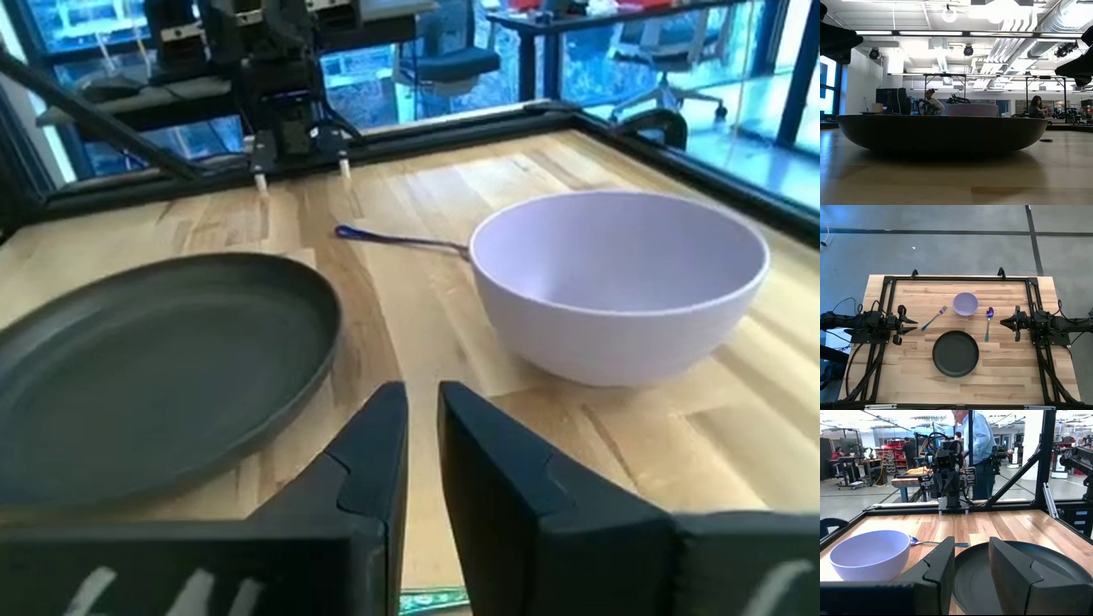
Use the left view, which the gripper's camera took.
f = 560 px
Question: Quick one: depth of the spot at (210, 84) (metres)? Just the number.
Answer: 1.065

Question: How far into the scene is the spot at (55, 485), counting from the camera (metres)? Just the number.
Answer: 0.276

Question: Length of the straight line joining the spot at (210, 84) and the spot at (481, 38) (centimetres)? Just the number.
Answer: 281.0

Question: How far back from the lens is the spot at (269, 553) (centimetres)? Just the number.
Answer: 3.4

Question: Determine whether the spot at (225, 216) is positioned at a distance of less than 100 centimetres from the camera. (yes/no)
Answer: yes

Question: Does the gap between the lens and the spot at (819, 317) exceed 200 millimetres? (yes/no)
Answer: yes

